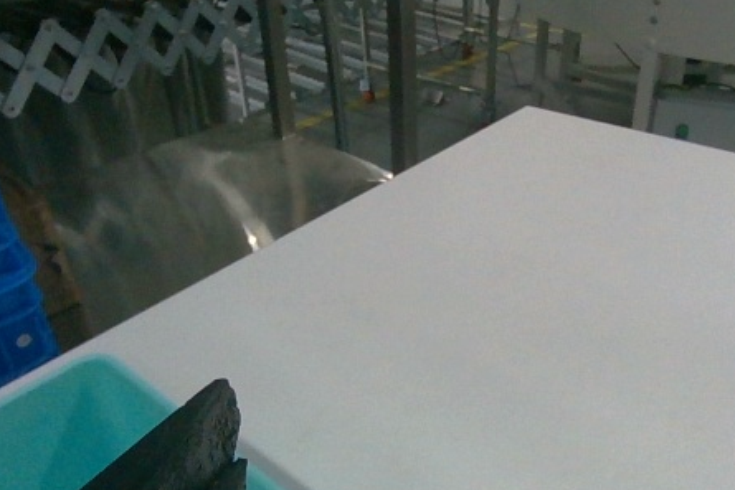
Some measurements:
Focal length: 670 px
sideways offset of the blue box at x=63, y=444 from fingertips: Left by 21 centimetres.
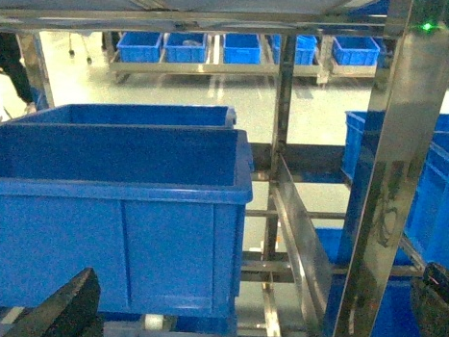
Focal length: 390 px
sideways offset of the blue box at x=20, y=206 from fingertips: Left by 23 centimetres.
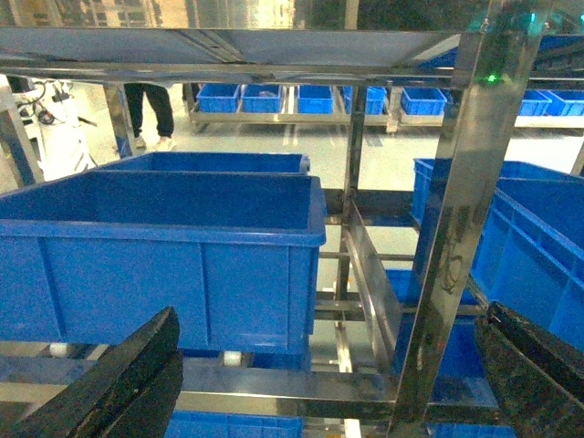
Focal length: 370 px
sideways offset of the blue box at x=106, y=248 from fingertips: Left by 23 centimetres.
